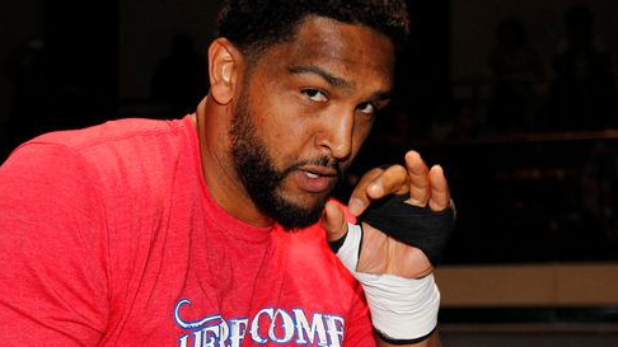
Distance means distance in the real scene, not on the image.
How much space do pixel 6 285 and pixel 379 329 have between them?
886 millimetres

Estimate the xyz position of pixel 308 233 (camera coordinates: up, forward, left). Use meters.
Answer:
(-0.14, 2.42, 0.00)

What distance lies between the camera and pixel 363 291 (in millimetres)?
2392

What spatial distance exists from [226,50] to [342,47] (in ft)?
1.00

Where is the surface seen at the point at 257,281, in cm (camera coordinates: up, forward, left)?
(-22, 218, 11)

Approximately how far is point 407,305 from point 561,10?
9.48 metres

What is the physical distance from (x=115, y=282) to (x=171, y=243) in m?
0.16

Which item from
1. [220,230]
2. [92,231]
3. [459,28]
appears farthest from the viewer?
[459,28]

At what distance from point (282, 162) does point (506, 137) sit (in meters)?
6.21

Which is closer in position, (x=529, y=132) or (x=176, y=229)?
(x=176, y=229)

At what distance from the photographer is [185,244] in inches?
78.9

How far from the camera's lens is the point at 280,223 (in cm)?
212

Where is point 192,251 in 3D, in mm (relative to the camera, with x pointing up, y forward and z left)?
(-149, 2034, 223)

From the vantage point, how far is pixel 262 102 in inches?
81.4

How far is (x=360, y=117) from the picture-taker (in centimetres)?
208

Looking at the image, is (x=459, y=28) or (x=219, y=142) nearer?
(x=219, y=142)

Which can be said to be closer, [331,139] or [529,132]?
[331,139]

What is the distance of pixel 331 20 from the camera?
201 cm

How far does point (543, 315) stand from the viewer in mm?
7940

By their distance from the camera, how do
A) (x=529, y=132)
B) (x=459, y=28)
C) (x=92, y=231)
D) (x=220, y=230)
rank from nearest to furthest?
1. (x=92, y=231)
2. (x=220, y=230)
3. (x=529, y=132)
4. (x=459, y=28)

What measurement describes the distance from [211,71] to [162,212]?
38 centimetres

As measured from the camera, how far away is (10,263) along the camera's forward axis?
1.67 m

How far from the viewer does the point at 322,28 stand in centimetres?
201
